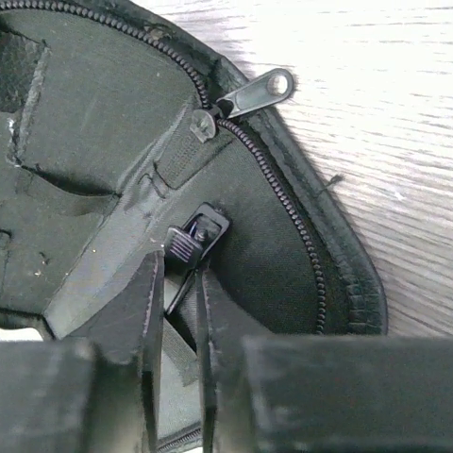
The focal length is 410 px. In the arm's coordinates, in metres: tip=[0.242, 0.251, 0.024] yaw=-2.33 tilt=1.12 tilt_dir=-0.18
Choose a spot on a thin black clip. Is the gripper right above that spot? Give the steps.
Thin black clip: pixel (198, 230)
Spot straight below the gripper: (186, 273)
Offset right in the image ≈ 0.004 m
Offset up in the image ≈ 0.016 m
Image right, in the arm's axes = (cos(yaw), sin(yaw)) = (cos(-2.33), sin(-2.33)) = (-0.688, -0.725)
Image up, in the arm's axes = (-sin(yaw), cos(yaw)) = (0.725, -0.688)
Move = offset right * image right + offset up * image up = 0.004 * (-0.688, -0.725) + 0.016 * (0.725, -0.688) = (0.009, -0.014) m
New position = tip + move = (0.242, 0.251) + (0.009, -0.014) = (0.251, 0.237) m
Distance to move = sqrt(0.009^2 + (-0.014)^2) = 0.017 m
Lined up (within 0.02 m)? 0.017 < 0.02, so yes
